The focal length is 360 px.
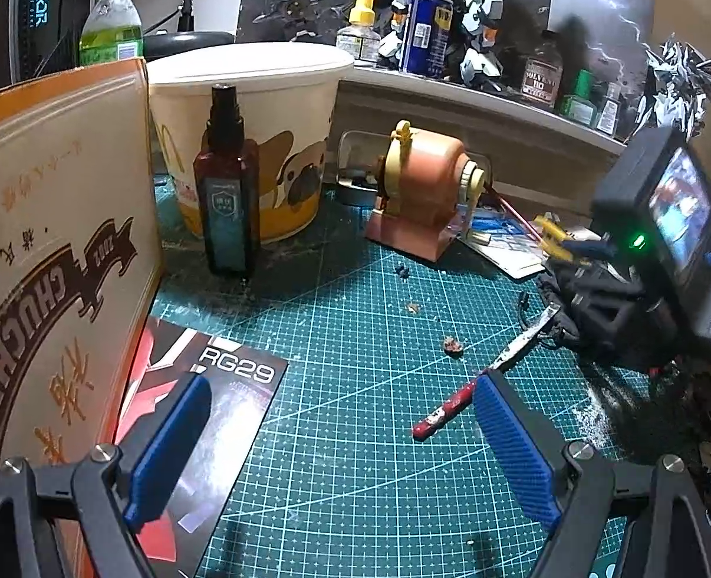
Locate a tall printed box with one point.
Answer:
(8,260)

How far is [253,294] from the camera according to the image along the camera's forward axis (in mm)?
246

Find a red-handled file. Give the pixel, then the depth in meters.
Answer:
[453, 405], 0.189 meters

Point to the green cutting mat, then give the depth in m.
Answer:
(344, 331), 0.232 m

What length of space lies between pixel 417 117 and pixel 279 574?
0.48 meters

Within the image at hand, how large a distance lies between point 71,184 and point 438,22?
34.1 cm

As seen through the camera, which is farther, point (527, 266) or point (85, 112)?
point (527, 266)

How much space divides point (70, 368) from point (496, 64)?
450mm

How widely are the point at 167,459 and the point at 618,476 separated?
0.365 ft

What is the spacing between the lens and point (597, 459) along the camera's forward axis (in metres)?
0.07

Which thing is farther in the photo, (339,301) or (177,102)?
(339,301)

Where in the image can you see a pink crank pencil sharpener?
[424,190]

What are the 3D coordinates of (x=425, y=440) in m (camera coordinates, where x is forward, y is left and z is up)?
(0.176, -0.037, -0.079)

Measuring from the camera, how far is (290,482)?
0.485 feet

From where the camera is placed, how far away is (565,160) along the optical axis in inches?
18.10

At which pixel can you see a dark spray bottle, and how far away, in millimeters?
[226, 190], 202 millimeters

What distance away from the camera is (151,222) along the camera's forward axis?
0.21 m

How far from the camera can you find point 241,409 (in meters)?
0.17

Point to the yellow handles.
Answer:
(550, 231)

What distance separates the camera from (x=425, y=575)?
118mm

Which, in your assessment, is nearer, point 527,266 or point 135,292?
point 135,292

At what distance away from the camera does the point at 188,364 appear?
0.19m

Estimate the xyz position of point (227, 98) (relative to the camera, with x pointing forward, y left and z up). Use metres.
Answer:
(0.173, 0.070, 0.106)
